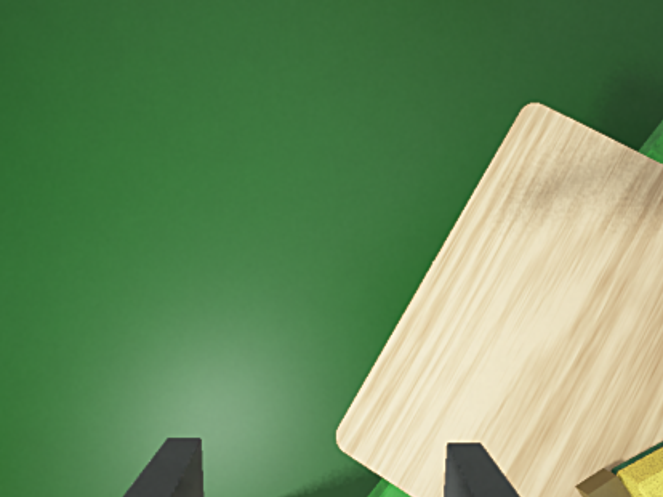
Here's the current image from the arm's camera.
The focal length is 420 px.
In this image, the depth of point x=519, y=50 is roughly 1.062 m.
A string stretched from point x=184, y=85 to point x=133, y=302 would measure 0.558 m.
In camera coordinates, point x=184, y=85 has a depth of 1.071 m.
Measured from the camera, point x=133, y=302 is 0.972 m away.
